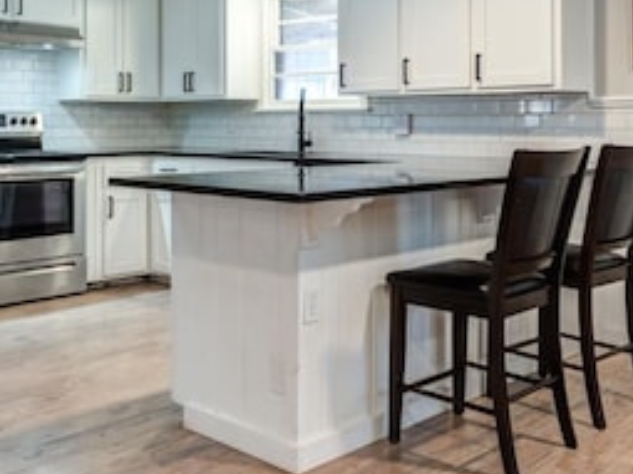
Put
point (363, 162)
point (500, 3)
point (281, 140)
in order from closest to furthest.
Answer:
point (500, 3)
point (363, 162)
point (281, 140)

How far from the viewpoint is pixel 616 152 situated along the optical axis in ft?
10.4

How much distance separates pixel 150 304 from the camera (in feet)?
17.6

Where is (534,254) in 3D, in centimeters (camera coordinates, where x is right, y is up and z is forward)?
(70, -5, 279)

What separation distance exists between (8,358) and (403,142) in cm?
245

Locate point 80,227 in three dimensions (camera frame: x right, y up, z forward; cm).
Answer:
(-152, 8, 561)

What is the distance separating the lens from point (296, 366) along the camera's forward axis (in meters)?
2.81

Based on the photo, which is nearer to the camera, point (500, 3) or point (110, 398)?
point (110, 398)

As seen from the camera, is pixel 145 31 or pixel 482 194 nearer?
pixel 482 194

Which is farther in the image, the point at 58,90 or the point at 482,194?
the point at 58,90

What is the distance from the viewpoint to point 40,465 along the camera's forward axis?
9.54 ft

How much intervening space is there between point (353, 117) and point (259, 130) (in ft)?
2.93

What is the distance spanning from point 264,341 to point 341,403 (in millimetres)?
334

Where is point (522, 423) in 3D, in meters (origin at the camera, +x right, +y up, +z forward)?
(0.75, -0.67, 3.27)

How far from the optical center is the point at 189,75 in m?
6.02

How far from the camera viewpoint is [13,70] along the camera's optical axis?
19.1 feet

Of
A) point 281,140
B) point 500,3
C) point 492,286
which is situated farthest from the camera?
point 281,140

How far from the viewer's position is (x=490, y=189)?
3462 mm

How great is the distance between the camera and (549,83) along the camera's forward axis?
4.07m

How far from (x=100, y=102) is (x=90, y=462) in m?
3.85

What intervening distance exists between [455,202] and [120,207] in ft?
10.2

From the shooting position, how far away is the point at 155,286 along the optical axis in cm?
596

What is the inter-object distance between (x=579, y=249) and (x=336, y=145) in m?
2.36
